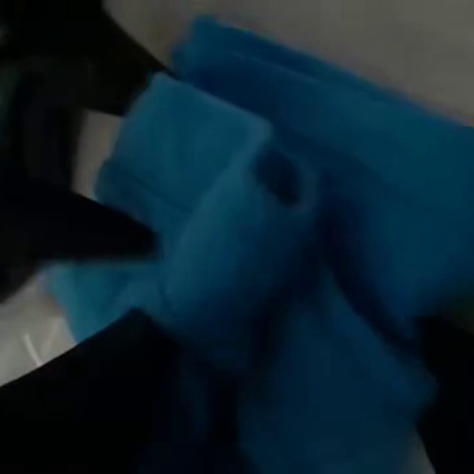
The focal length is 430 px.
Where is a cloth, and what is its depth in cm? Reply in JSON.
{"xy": [345, 212], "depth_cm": 10.7}
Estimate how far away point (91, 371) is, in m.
0.066
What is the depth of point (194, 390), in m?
0.103
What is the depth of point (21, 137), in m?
0.260
